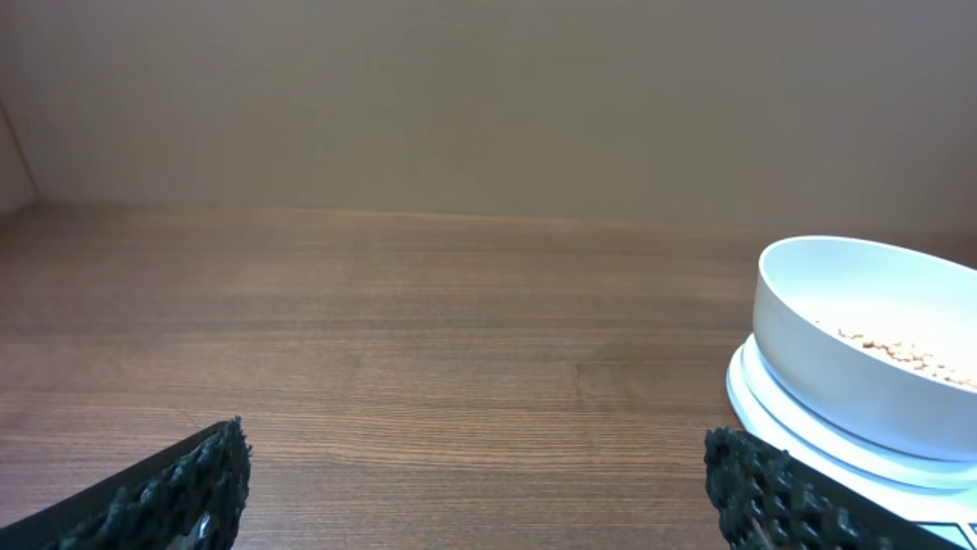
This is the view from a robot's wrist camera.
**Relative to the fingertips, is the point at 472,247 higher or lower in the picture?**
higher

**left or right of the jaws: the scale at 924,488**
right

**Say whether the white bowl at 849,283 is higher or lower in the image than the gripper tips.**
higher

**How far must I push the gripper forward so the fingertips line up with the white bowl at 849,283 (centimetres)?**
24.9 cm

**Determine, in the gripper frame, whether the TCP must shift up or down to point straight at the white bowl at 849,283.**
down

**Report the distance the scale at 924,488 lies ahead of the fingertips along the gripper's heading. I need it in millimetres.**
116 mm

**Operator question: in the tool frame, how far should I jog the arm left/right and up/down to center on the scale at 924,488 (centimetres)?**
23.3 cm right / 14.5 cm down

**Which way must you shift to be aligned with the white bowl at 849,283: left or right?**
right

